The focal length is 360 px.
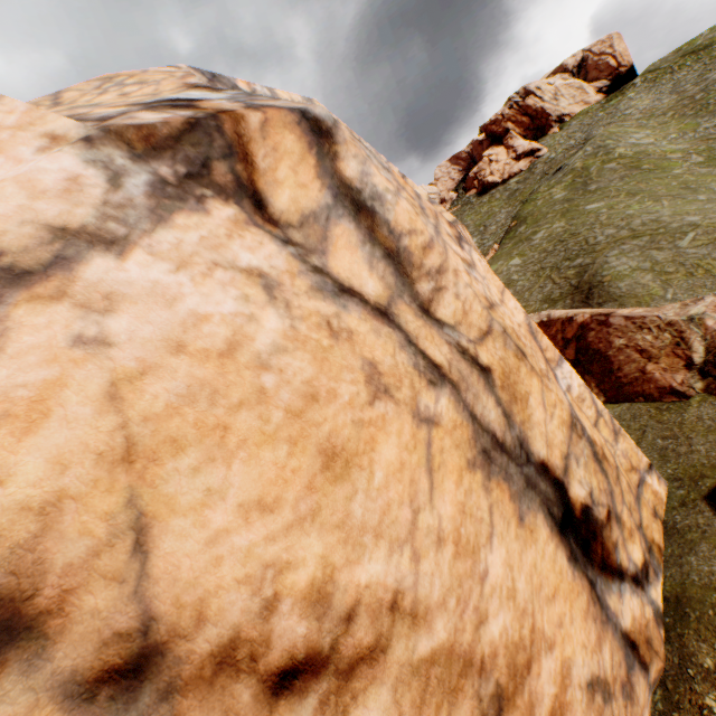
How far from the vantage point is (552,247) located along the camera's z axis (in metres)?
23.3

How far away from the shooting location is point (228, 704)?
2.17 meters

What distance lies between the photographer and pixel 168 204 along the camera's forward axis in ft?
11.1

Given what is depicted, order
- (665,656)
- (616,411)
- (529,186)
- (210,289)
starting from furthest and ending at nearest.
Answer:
(529,186)
(616,411)
(665,656)
(210,289)

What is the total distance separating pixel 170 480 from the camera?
235 centimetres

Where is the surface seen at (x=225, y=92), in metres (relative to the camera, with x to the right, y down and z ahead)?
(-1.89, -3.79, 5.11)

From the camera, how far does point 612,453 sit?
8297mm

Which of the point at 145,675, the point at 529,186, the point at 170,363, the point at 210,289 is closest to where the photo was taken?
the point at 145,675

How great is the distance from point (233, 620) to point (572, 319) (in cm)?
1590

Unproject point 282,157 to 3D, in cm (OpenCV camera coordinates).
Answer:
(-92, -246, 438)

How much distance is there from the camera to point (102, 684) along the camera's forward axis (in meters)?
1.82

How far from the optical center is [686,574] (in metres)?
7.41

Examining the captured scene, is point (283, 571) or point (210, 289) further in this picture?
point (210, 289)

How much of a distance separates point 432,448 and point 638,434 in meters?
10.4

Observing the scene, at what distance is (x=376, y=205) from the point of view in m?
5.10

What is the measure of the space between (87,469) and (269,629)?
1.62 metres

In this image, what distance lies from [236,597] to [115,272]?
99.5 inches

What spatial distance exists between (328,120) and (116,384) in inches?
174

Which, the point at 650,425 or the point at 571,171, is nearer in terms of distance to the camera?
the point at 650,425

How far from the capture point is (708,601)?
22.2ft

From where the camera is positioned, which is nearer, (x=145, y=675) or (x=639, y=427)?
(x=145, y=675)

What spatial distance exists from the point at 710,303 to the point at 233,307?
15.0m

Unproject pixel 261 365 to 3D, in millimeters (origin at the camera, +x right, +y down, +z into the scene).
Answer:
(-838, 63, 3102)
